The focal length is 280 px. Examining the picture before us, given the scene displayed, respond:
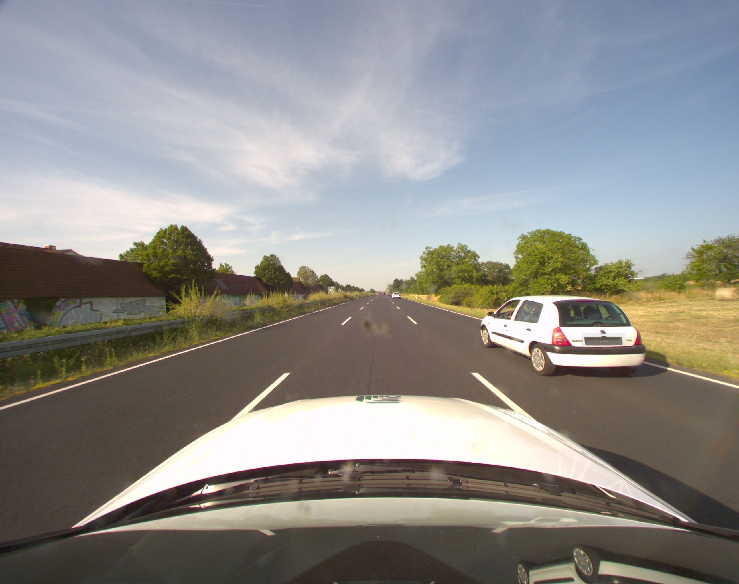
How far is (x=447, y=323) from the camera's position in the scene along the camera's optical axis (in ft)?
42.1

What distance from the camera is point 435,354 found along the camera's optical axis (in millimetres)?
6648

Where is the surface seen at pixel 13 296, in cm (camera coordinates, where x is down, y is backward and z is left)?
(40, -1997, 2609)

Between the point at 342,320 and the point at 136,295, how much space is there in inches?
1114

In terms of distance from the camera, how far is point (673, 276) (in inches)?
1384

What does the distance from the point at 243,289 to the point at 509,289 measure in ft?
152

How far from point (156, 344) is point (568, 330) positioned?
10466 mm

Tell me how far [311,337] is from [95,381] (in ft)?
17.8

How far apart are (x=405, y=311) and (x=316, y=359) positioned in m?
14.6

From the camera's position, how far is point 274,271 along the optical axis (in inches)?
2508

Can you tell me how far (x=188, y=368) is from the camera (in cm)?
574

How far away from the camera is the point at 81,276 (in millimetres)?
25791

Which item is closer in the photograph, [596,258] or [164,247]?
[596,258]

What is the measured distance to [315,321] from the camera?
14945mm

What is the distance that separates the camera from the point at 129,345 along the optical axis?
788 cm

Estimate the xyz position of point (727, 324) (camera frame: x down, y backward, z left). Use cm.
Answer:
(170, -1415, -1806)

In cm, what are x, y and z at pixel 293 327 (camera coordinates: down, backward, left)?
(166, -1262, 369)

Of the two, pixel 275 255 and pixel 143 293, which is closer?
pixel 143 293

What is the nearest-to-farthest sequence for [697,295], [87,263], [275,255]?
[87,263] → [697,295] → [275,255]

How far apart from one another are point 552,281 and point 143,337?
3032cm

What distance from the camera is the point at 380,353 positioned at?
6780 millimetres

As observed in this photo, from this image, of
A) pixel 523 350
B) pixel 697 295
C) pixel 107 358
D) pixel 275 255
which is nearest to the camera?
pixel 523 350
